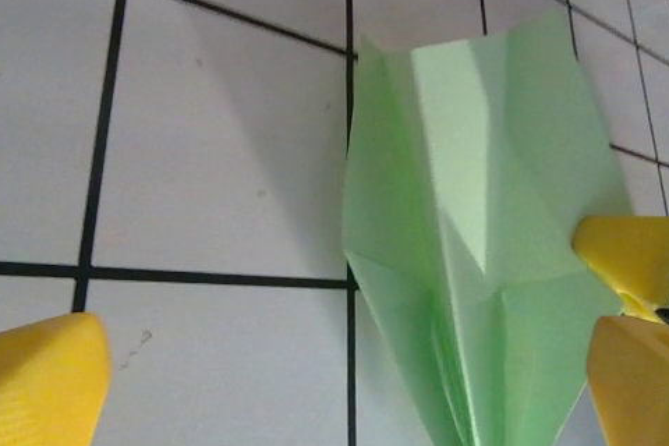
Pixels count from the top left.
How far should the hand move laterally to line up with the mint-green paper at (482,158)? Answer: 5.1 centimeters to the right
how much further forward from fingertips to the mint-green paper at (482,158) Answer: 11.0 centimeters
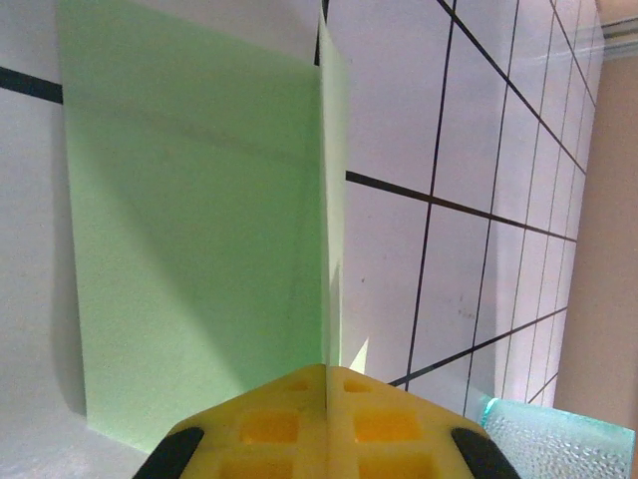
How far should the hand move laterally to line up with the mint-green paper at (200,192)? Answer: 3.4 centimeters to the left
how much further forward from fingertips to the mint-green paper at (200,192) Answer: 3.7 centimeters
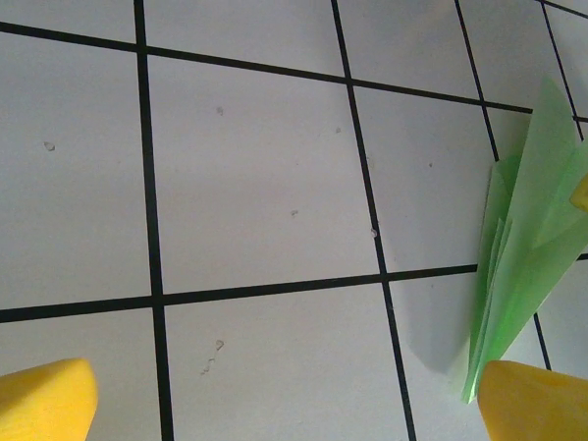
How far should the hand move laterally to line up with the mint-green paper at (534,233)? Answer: 14.4 centimeters to the right
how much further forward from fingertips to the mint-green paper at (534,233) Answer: 13.2 centimeters
